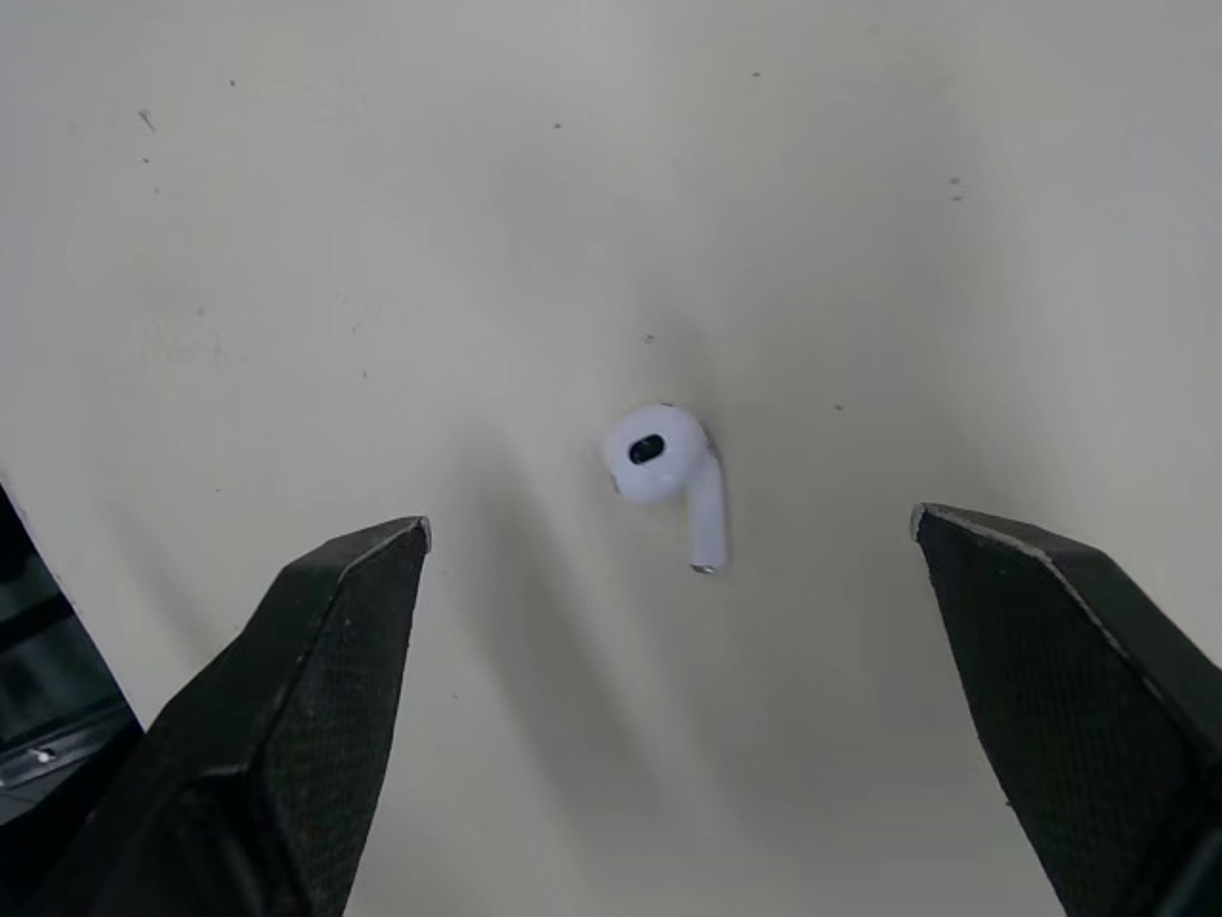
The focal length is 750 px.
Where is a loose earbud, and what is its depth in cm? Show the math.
Pixel: (663, 467)
Opposite edges: (638, 410), (718, 570)
Span in the image = sqrt((718 - 638)^2 + (570 - 410)^2) = 179 px
True span ≈ 3.2 cm
Distance from the camera = focal length * true span / span in the image = 750 * 3.2 / 179 = 13.4 cm
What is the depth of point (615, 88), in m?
0.118
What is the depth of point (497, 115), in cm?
12.0
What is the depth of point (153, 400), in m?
0.136
